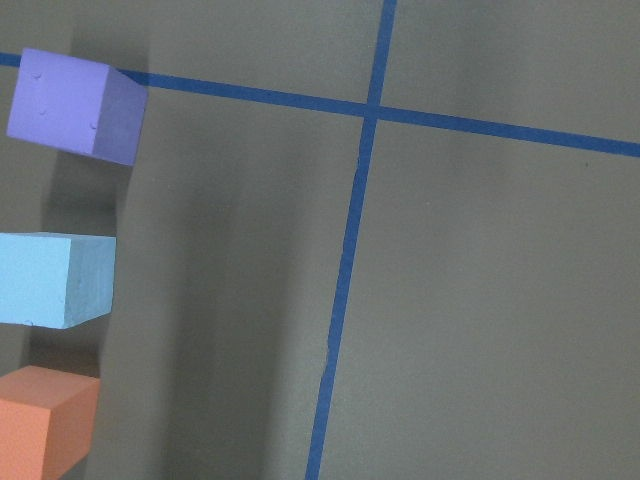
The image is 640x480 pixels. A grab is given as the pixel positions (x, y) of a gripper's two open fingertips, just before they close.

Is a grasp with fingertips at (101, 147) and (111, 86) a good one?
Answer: No

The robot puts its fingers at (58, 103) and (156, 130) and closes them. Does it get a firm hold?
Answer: No

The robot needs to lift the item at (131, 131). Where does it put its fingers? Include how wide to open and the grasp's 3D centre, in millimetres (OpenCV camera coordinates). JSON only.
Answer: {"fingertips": [[74, 171], [91, 52]], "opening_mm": 87, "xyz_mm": [-172, -91, 334]}

